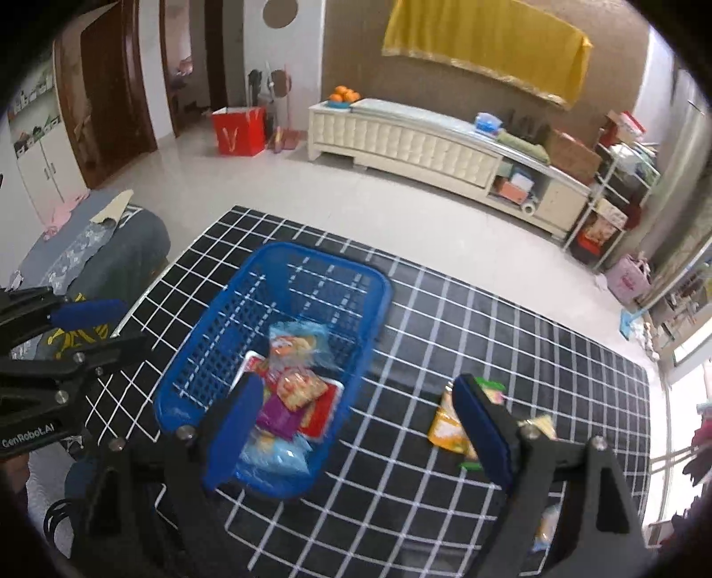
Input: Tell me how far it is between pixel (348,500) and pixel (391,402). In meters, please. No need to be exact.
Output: Roughly 0.13m
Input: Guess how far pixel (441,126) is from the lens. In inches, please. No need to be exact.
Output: Roughly 42in
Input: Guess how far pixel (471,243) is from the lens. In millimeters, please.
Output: Roughly 1128mm
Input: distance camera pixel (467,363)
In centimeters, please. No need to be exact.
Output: Roughly 35cm
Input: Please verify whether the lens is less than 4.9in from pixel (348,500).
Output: No
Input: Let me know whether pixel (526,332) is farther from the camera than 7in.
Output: Yes
